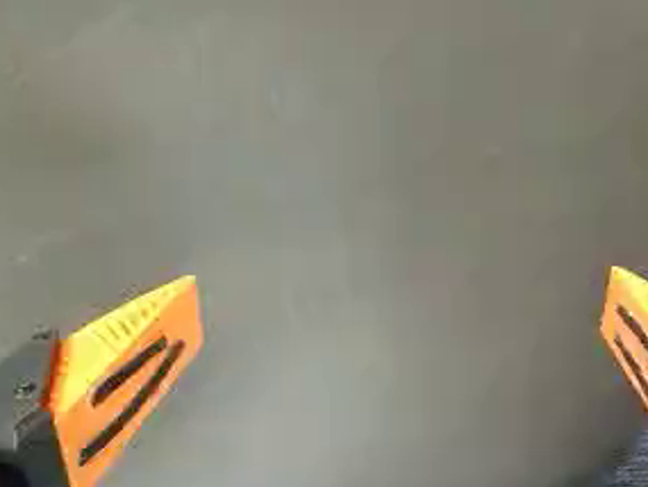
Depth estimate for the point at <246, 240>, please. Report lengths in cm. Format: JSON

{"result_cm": 26.3}

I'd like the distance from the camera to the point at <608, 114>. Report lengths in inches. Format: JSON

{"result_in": 12.2}

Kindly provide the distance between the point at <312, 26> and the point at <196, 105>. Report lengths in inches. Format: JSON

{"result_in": 2.1}

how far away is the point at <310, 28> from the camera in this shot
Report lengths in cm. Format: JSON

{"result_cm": 20.3}

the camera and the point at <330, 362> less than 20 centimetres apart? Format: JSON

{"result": false}

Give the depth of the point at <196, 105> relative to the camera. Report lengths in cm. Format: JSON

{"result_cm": 20.8}

